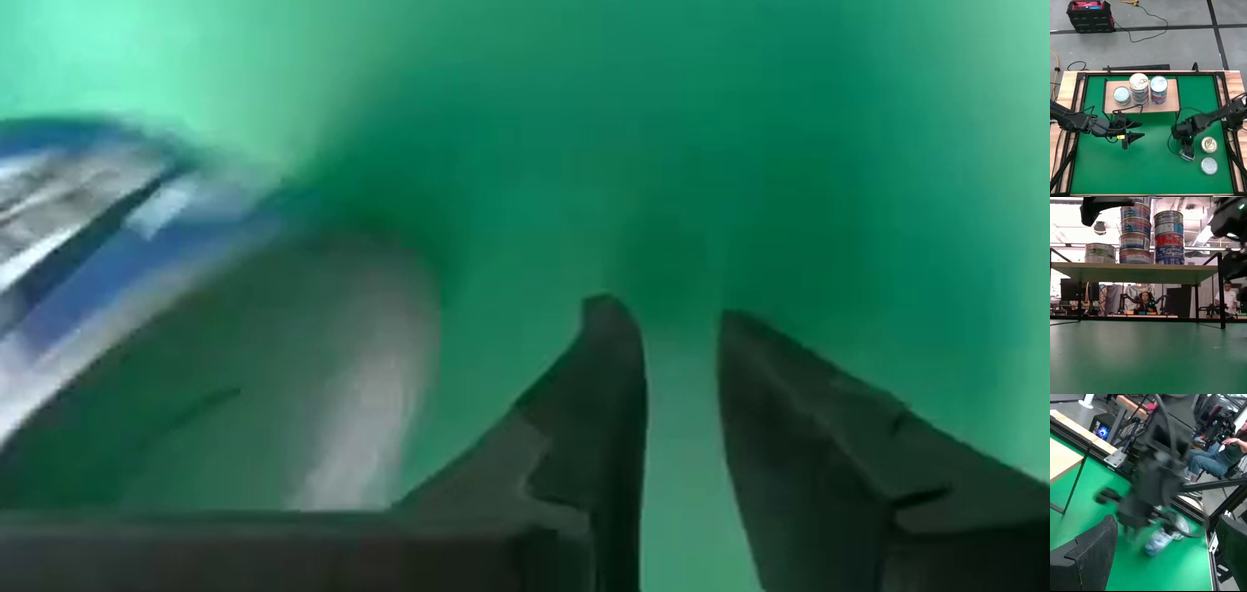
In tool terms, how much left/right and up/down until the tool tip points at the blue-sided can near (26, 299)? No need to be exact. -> 6 centimetres left / 2 centimetres up
